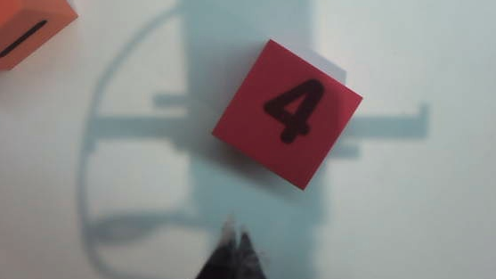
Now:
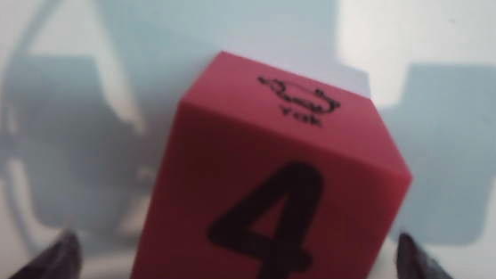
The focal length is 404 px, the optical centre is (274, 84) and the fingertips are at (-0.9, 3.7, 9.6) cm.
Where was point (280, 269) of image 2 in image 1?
[293, 132]
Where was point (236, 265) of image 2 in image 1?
[272, 126]
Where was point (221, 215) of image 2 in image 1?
[272, 98]
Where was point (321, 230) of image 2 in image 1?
[317, 115]
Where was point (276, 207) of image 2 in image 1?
[299, 99]
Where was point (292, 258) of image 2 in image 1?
[300, 127]
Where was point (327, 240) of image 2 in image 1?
[319, 121]
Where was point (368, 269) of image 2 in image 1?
[333, 142]
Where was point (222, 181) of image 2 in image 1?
[278, 81]
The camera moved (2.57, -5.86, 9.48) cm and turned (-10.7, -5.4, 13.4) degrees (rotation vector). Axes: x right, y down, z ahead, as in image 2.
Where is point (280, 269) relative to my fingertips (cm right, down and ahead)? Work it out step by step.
In image 1: (293, 132)
Lens distortion: small
Without the rotation = (293, 132) rotated by (10.7, 5.4, -13.4) degrees = (333, 47)
Disparity in y = 47 − 269 = -222 px
Pixels from centre = 47 − 84 = -37 px
Depth = (focal length × move down − pixels from centre × move ahead) ÷ disparity = (404 × (-5.86) − (-37) × 9.48) ÷ (-222) = (-2367.44 − (-350.76)) ÷ (-222) = -2016.68 ÷ (-222) = 9.1 cm
Right of the camera = (x − centre x) × depth ÷ focal length = (280 − 274) × 9.1 ÷ 404 = 0.1 cm
Down from the camera = (y − centre y) × depth ÷ focal length = (269 − 84) × 9.1 ÷ 404 = 4.2 cm
Offset = (right, down, depth) − fingertips = (0.1, 4.2, 9.1) − (-0.9, 3.7, 9.6) = (1.0, 0.5, -0.5) cm
Would the fingertips close on that exact spot? yes
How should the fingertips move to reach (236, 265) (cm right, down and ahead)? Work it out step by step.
In image 1: (272, 126)
Lens distortion: small
Without the rotation = (272, 126) rotated by (10.7, 5.4, -13.4) degrees = (311, 46)
Disparity in y = 46 − 265 = -219 px
Pixels from centre = 46 − 84 = -38 px
Depth = (focal length × move down − pixels from centre × move ahead) ÷ disparity = (404 × (-5.86) − (-38) × 9.48) ÷ (-219) = (-2367.44 − (-360.24)) ÷ (-219) = -2007.2 ÷ (-219) = 9.2 cm
Right of the camera = (x − centre x) × depth ÷ focal length = (236 − 274) × 9.2 ÷ 404 = -0.9 cm
Down from the camera = (y − centre y) × depth ÷ focal length = (265 − 84) × 9.2 ÷ 404 = 4.1 cm
Offset = (right, down, depth) − fingertips = (-0.9, 4.1, 9.2) − (-0.9, 3.7, 9.6) = (0.0, 0.4, -0.4) cm
Would the fingertips close on that exact spot? yes
